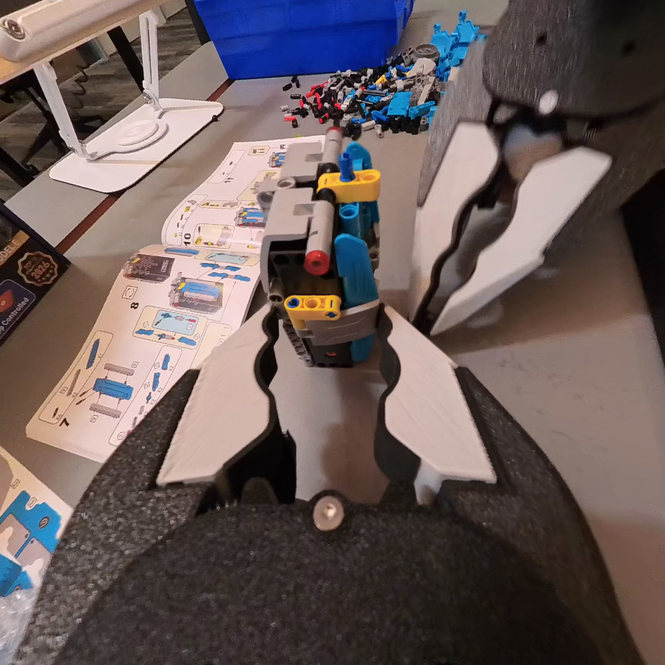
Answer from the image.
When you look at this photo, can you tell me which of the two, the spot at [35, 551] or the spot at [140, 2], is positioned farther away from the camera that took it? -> the spot at [140, 2]
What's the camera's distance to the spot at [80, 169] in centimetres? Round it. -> About 38 cm from the camera.
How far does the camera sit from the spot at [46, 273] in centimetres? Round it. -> Looks like 26 cm.
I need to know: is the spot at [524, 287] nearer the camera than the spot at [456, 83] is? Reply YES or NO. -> NO
